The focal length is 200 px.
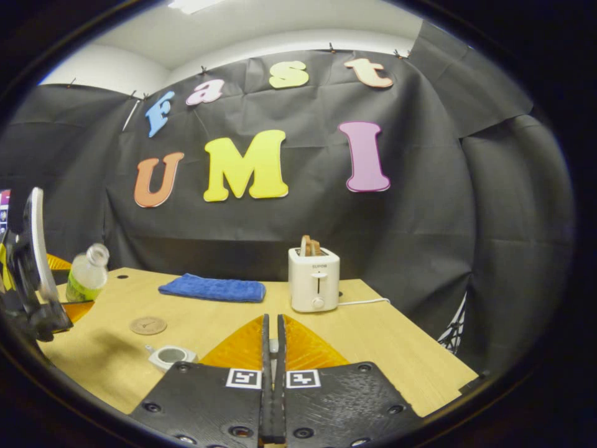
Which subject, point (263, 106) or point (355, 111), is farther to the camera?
point (263, 106)

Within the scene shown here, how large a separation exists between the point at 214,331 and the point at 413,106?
1126 millimetres

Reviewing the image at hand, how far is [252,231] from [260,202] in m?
0.13

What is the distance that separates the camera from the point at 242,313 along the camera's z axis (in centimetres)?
46.6

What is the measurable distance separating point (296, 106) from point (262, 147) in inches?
10.69

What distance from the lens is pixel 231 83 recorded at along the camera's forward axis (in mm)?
757

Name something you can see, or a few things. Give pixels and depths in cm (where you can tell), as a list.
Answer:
- round cork coaster [148,325]: 30.1 cm
- table [387,348]: 28.0 cm
- white toaster [314,280]: 47.2 cm
- folded blue towel [212,288]: 58.9 cm
- teapot lid [273,344]

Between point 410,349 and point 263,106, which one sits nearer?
point 410,349

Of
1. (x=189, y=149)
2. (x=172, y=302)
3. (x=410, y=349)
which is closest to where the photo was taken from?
(x=410, y=349)

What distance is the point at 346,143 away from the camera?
658mm

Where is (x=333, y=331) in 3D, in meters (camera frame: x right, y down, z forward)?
(0.084, 0.271, 0.379)

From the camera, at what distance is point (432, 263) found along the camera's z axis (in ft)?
2.03

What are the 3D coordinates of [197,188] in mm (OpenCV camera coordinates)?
(-429, -178, 756)

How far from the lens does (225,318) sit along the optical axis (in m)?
0.42

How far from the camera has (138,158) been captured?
78.6 cm

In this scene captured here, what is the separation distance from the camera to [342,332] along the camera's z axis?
37.0 cm

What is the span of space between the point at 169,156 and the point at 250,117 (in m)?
0.46

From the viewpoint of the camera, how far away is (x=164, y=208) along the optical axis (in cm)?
75.1
